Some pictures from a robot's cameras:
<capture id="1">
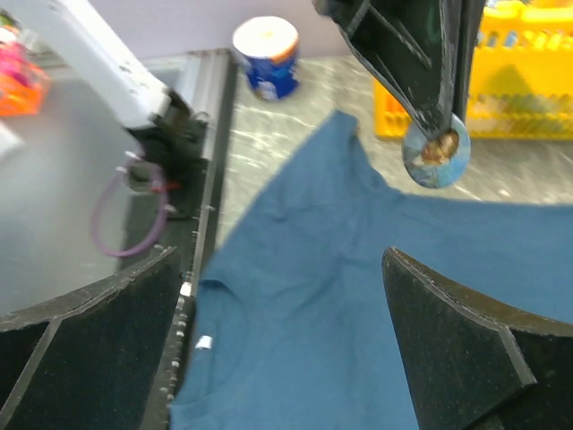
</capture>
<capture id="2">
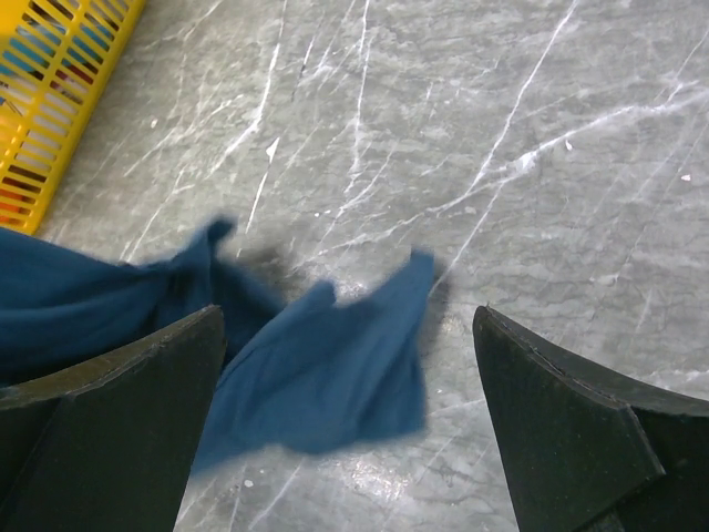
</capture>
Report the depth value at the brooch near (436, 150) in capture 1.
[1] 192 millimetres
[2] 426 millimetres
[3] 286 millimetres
1
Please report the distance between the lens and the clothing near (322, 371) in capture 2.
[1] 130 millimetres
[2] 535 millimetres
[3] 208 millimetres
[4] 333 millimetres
4
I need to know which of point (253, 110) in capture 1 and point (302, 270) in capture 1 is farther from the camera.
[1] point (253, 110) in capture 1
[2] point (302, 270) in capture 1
1
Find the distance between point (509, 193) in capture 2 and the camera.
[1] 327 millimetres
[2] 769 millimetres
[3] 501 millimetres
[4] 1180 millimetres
1
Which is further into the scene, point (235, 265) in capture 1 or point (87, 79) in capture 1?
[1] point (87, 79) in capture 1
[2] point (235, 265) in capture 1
2
